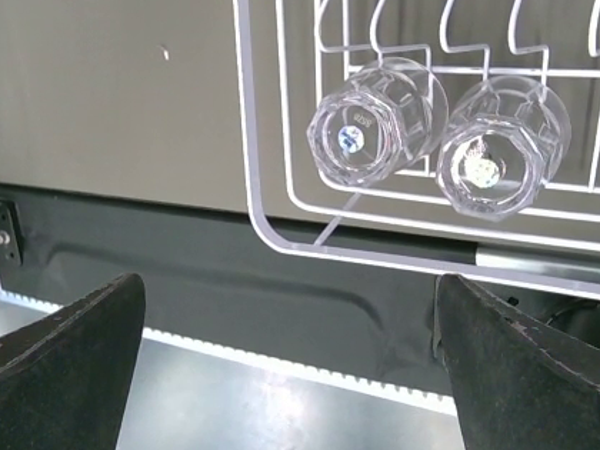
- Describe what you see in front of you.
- Two clear glasses lie in a white wire rack above a dark panel, with two dark gripper fingers reaching in from the bottom of the view.
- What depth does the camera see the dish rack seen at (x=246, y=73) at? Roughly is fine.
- 26 centimetres from the camera.
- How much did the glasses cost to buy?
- I can't tell from the photo.
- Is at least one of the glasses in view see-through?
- Yes, it is.
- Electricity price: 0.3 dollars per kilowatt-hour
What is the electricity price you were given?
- The electricity price is 0.3 dollars per kilowatt-hour.
